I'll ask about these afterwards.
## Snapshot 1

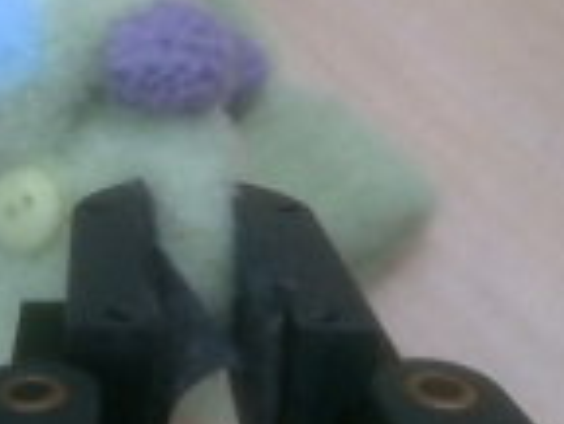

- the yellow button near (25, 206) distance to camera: 3.6 in.
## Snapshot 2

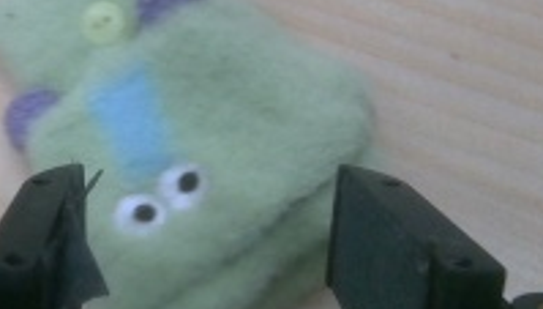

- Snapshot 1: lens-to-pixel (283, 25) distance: 6.8 in.
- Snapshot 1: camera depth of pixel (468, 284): 6.1 in.
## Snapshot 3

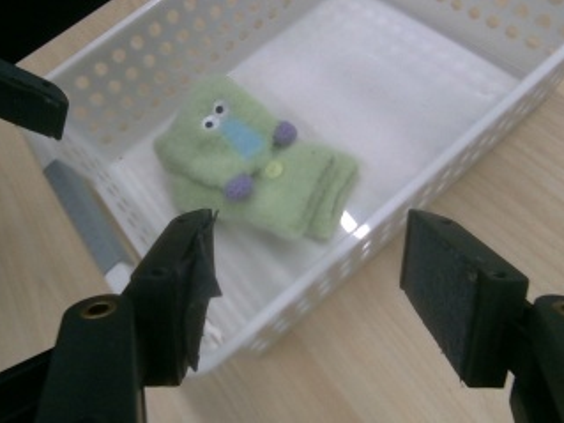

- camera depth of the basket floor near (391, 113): 10.7 in.
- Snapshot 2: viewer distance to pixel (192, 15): 5.5 in.
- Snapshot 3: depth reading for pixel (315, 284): 6.5 in.
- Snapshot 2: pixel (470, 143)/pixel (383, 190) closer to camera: Pixel (383, 190).
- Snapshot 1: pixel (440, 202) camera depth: 6.3 in.
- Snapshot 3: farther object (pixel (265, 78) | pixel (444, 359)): Pixel (265, 78).
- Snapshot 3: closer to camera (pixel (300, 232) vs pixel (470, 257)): Pixel (470, 257).
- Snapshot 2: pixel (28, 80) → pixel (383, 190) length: 4.0 in.
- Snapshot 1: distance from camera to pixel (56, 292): 3.7 in.
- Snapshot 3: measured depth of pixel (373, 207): 9.7 in.
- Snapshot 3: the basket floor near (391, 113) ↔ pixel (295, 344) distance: 6.6 in.
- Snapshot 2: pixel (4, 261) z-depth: 2.6 in.
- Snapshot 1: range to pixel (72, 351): 2.7 in.
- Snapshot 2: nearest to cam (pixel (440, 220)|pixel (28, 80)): Pixel (440, 220).
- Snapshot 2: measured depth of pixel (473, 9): 6.5 in.
